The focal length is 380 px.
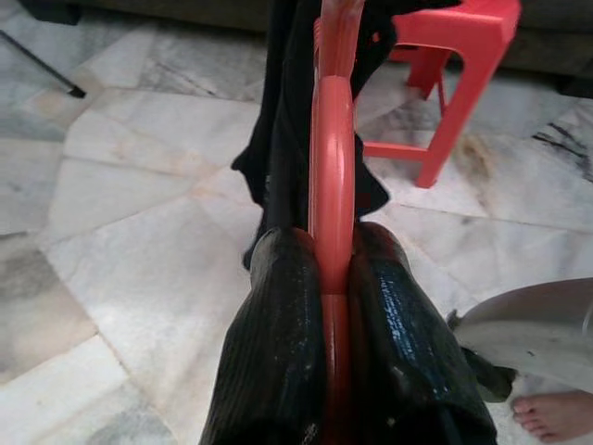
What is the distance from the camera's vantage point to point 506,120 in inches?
41.02

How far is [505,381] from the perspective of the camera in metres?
0.42

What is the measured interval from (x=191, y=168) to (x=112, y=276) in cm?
30.2

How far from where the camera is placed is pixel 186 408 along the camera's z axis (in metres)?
0.71

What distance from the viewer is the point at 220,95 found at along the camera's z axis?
1.00 meters

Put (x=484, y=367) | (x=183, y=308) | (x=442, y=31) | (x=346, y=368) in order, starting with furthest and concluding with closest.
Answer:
(x=183, y=308) → (x=442, y=31) → (x=484, y=367) → (x=346, y=368)

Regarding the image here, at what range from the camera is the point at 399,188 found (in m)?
0.94

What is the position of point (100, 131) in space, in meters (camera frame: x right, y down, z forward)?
(-0.493, -0.231, 0.940)

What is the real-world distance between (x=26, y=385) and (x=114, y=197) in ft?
1.33

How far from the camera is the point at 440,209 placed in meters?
0.93

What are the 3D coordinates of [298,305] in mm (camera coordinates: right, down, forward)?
(0, 14, 63)

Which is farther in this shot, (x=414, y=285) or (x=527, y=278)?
(x=527, y=278)

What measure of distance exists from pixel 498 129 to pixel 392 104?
0.30m

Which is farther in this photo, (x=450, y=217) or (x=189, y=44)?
(x=189, y=44)

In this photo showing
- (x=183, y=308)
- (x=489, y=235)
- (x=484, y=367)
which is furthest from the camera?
(x=489, y=235)

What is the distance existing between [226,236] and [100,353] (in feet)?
1.10

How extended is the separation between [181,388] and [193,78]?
2.525 feet

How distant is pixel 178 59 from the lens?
1041 mm

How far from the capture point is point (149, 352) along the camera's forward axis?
742 mm

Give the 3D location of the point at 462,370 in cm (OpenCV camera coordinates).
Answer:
(2.6, 2.3, 6.0)

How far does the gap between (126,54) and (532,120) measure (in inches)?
44.89

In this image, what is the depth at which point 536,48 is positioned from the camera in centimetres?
94.7

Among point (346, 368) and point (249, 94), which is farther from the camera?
point (249, 94)
